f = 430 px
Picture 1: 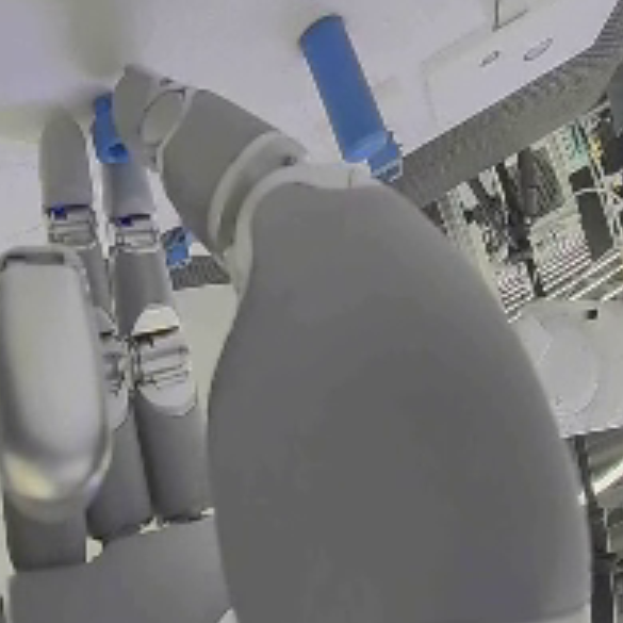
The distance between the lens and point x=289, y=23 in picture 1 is 6 inches.
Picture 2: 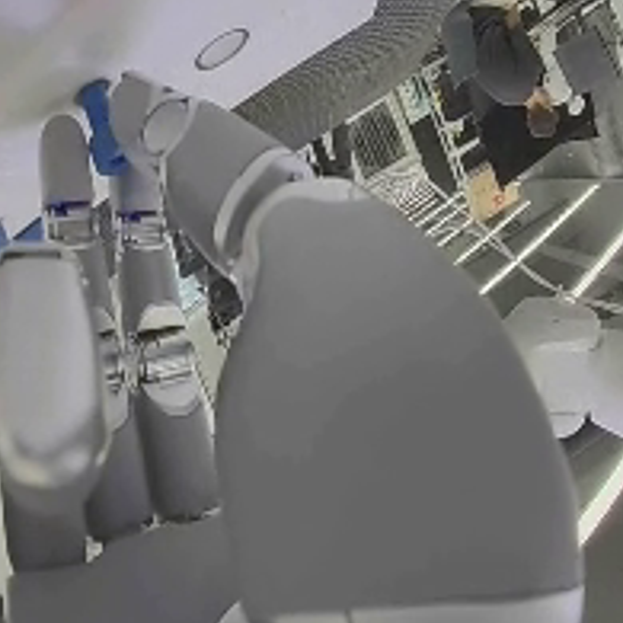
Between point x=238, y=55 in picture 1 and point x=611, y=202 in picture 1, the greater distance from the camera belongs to point x=611, y=202 in picture 1.
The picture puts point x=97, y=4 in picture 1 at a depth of 4 inches.
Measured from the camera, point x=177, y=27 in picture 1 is 5 inches away.
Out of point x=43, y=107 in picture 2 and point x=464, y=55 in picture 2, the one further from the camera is point x=464, y=55 in picture 2.
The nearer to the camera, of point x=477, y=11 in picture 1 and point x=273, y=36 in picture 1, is point x=273, y=36 in picture 1.
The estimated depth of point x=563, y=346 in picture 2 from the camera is 17 inches.
